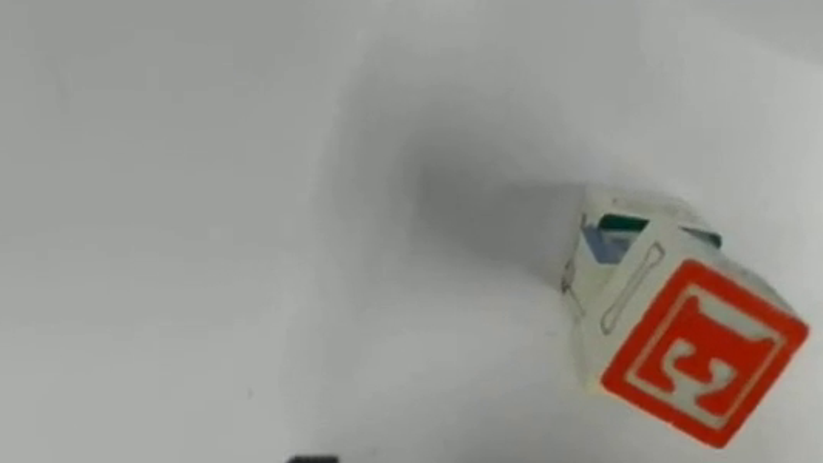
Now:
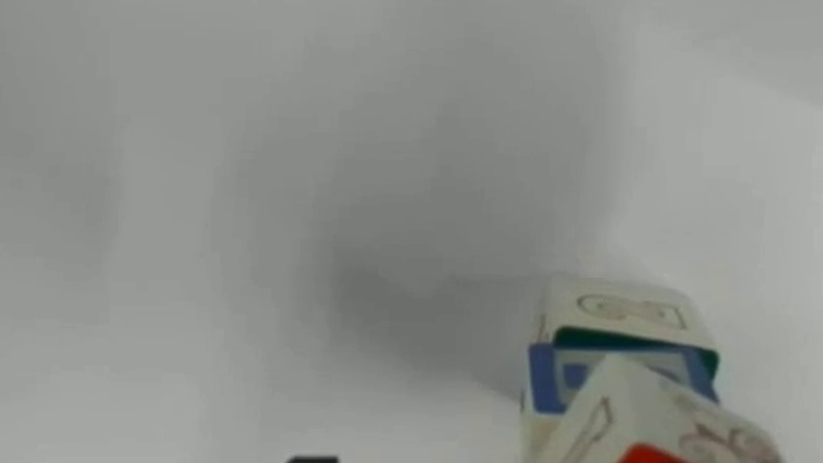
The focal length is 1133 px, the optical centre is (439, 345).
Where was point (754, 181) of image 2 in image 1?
[744, 113]
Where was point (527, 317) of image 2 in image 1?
[568, 214]
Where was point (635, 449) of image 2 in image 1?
[684, 265]
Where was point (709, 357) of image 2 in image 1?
[715, 238]
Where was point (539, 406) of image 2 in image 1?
[599, 260]
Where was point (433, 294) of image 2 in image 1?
[494, 198]
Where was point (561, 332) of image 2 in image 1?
[604, 218]
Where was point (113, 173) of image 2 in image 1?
[249, 96]
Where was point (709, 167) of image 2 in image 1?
[711, 102]
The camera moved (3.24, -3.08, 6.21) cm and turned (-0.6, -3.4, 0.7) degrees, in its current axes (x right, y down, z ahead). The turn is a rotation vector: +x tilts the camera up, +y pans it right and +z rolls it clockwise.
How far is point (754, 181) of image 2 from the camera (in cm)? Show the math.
In image 1: (744, 113)
Lens distortion: small
Without the rotation = (744, 113) rotated by (0.6, 3.4, -0.7) degrees = (815, 92)
Shift in y = 92 - 181 = -89 px
Pixels from centre = 92 - 345 = -253 px
Depth = (focal length · move down - pixels from centre · move ahead) / shift = (1133 · (-3.08) - (-253) · 6.21) / (-89) = (-3489.64 - (-1571.13)) / (-89) = -1918.51 / (-89) = 21.6 cm
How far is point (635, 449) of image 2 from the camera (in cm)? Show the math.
In image 1: (684, 265)
Lens distortion: small
Without the rotation = (684, 265) rotated by (0.6, 3.4, -0.7) degrees = (755, 248)
Shift in y = 248 - 449 = -201 px
Pixels from centre = 248 - 345 = -97 px
Depth = (focal length · move down - pixels from centre · move ahead) / shift = (1133 · (-3.08) - (-97) · 6.21) / (-201) = (-3489.64 - (-602.37)) / (-201) = -2887.27 / (-201) = 14.4 cm
